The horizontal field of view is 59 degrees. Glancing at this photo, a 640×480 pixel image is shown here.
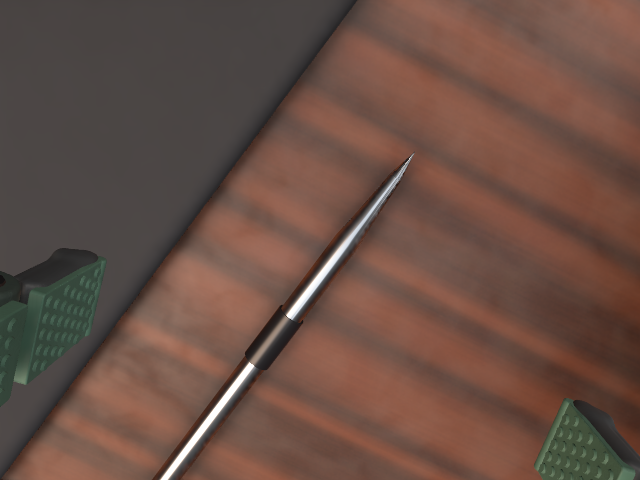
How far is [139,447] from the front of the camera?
1.321 feet

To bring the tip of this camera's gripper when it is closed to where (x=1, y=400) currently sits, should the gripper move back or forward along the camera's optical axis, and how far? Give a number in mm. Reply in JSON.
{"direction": "back", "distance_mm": 43}

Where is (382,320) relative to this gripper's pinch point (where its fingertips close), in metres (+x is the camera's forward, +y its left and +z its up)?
(0.207, -0.039, -0.017)

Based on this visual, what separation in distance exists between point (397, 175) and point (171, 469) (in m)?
0.250

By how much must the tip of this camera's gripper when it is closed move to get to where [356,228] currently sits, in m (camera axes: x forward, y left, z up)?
(0.178, -0.020, 0.044)

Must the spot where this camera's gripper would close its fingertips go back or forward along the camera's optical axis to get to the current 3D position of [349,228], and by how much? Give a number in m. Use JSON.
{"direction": "forward", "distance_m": 0.179}

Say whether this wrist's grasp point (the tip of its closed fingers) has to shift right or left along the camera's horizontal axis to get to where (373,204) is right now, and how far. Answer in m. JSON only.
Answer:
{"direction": "right", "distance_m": 0.030}

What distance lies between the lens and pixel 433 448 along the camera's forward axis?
1.286 ft

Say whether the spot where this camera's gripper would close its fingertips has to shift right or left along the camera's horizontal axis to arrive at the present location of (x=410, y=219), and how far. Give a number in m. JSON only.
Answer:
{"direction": "right", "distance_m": 0.055}

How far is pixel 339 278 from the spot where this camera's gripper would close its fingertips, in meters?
0.203

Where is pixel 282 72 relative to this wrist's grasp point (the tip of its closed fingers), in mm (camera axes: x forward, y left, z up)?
(154, 23, 132)

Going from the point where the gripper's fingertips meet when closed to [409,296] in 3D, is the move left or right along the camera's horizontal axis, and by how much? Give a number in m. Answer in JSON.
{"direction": "right", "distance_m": 0.056}

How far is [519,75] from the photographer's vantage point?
337 millimetres

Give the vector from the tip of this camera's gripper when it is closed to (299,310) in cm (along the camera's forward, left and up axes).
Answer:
(19.0, 1.5, -0.8)

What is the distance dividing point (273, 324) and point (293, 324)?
0.013 meters

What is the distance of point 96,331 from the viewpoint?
36.1cm

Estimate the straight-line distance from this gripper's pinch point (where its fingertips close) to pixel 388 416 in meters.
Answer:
0.242

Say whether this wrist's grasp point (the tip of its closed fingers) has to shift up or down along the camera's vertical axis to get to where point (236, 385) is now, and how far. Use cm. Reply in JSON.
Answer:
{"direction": "down", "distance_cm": 5.9}

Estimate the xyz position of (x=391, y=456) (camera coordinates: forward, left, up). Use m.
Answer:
(0.395, -0.050, -0.152)
